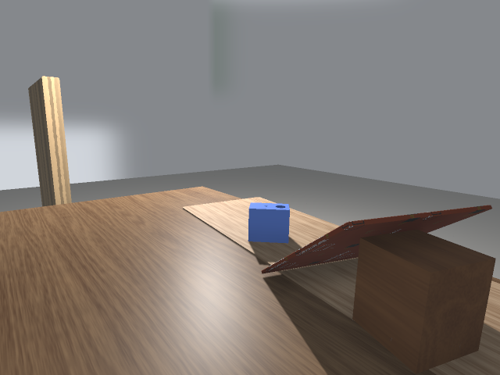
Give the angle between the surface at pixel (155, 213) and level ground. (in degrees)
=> 0 deg.
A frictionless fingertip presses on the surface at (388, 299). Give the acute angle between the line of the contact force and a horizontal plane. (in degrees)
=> 0 deg.
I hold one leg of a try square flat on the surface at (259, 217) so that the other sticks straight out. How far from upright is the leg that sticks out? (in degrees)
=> 90 deg.
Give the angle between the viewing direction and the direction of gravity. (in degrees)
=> 79 deg.
